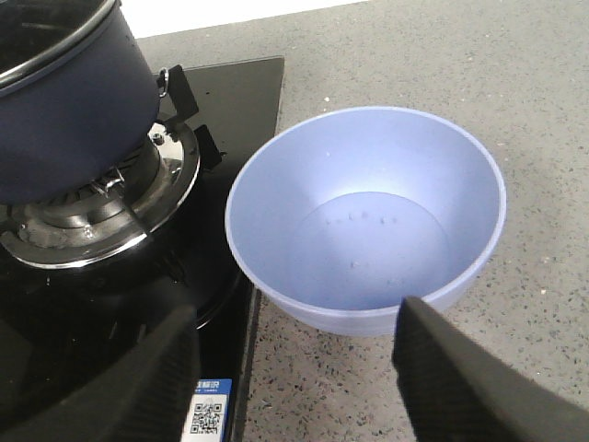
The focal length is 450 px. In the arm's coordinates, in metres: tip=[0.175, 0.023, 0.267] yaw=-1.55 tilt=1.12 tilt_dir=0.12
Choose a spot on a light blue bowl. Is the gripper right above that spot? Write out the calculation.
Light blue bowl: pixel (366, 207)
Going straight down, the gripper lands: below the picture
Offset right in the picture ≈ 0.025 m
Offset up in the picture ≈ 0.162 m
Picture right, in the arm's axes = (cos(yaw), sin(yaw)) = (cos(-1.55), sin(-1.55)) = (0.021, -1.000)
Picture up, in the arm's axes = (-sin(yaw), cos(yaw)) = (1.000, 0.021)
Move = offset right × picture right + offset up × picture up = 0.025 × (0.021, -1.000) + 0.162 × (1.000, 0.021) = (0.163, -0.022) m
Goal = tip + move = (0.175, 0.023) + (0.163, -0.022) = (0.338, 0.001) m
Length of the move = √(0.163² + (-0.022)²) = 0.164 m
Lined up (within 0.02 m)? 0.164 ≥ 0.02, so no
